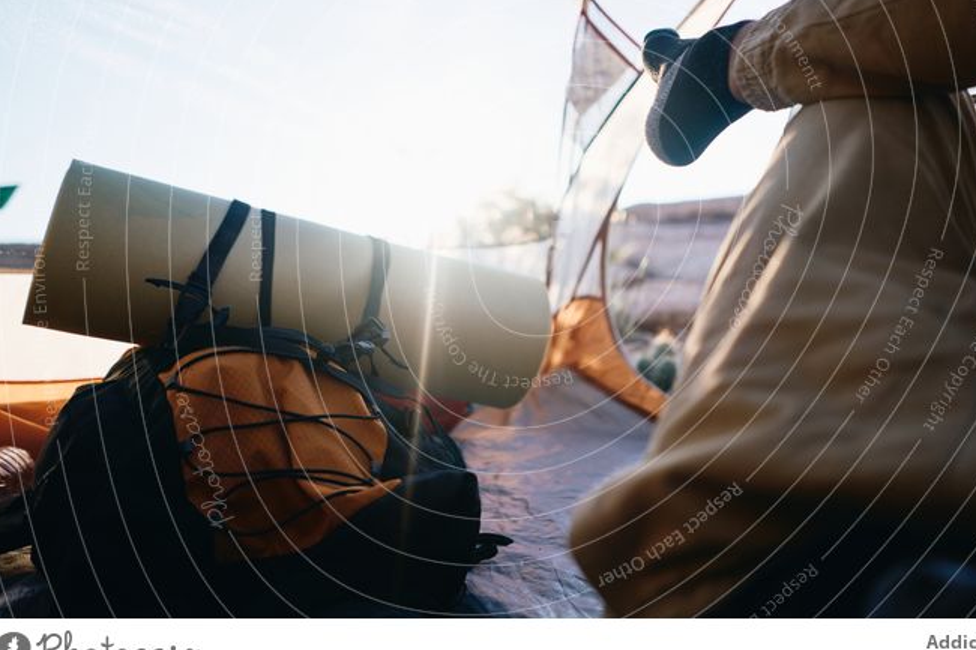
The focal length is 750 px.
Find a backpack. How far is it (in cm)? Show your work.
Position in the image: (251, 472)
Edge pixels: (35, 467), (472, 476)
Size in the image = √((472 − 35)² + (476 − 467)²) = 437 px
Physical size ≈ 38.3 cm
Distance from the camera = focal length × physical size / size in the image = 750 × 38.3 / 437 = 65.7 cm
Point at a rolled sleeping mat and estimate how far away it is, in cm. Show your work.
Position in the image: (304, 287)
Edge pixels: (47, 237), (547, 337)
Size in the image = √((547 − 47)² + (337 − 237)²) = 510 px
Physical size ≈ 59.4 cm
Distance from the camera = focal length × physical size / size in the image = 750 × 59.4 / 510 = 87.4 cm
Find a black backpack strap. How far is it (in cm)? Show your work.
Position in the image: (206, 270)
Edge pixels: (168, 343), (244, 203)
Size in the image = √((244 − 168)² + (343 − 203)²) = 159 px
Physical size ≈ 16.9 cm
Distance from the camera = focal length × physical size / size in the image = 750 × 16.9 / 159 = 79.7 cm
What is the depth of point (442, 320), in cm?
98.7
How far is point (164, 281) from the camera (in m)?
0.784
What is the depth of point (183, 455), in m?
0.634
